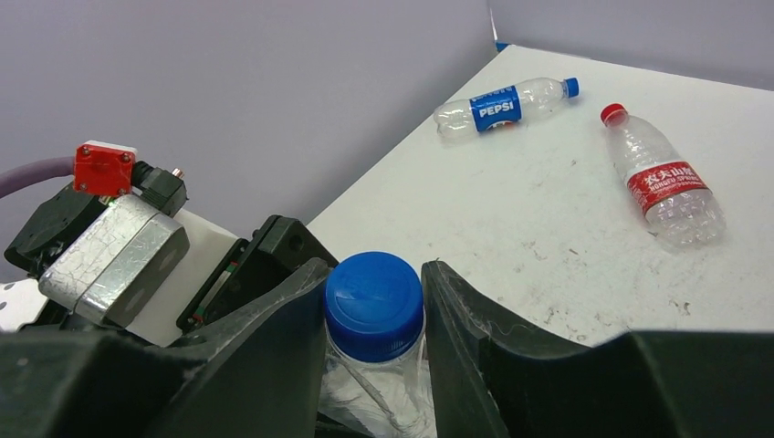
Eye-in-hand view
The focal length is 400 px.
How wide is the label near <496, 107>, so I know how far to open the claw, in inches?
~3.0in.
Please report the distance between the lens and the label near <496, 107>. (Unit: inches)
~25.4in.
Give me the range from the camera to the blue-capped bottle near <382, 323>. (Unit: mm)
~110mm.
